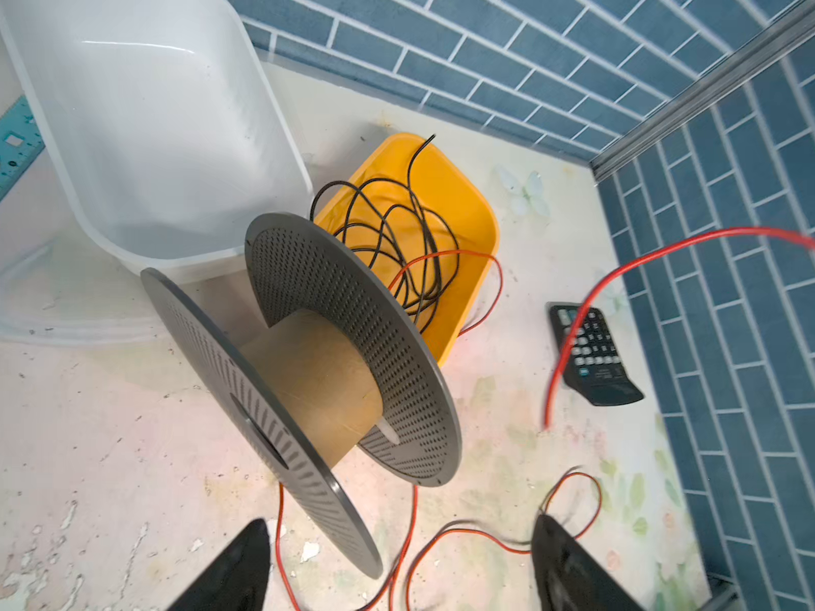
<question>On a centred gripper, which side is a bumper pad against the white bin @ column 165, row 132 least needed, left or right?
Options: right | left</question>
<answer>right</answer>
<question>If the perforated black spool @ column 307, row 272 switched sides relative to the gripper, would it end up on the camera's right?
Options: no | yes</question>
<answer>yes</answer>
